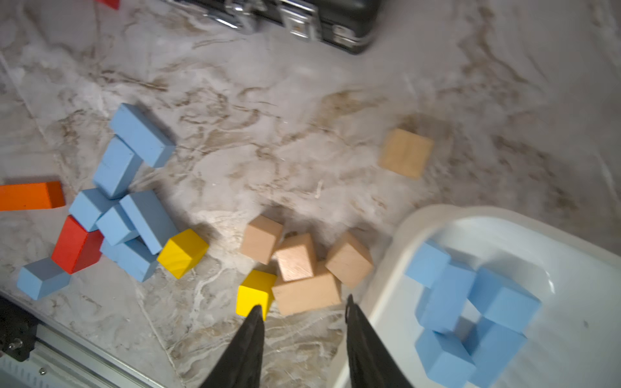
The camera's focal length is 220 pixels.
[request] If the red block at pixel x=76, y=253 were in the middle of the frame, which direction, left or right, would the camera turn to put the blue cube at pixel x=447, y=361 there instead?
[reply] Right
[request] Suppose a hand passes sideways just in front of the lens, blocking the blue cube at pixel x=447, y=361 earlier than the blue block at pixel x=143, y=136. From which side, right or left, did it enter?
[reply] Right
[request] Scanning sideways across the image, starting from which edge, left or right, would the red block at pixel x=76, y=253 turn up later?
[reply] Right
